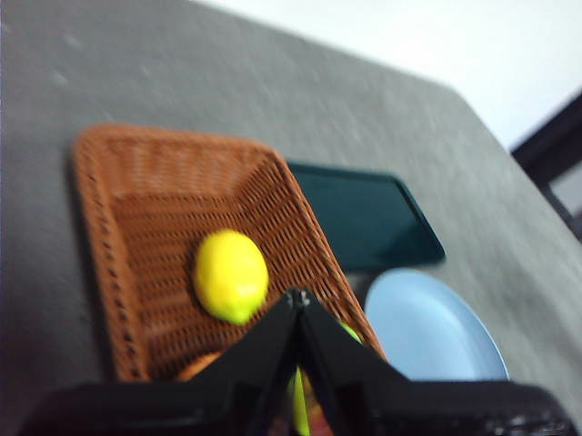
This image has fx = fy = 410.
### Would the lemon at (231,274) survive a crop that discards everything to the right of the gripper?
yes

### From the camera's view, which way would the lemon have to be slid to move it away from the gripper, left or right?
left

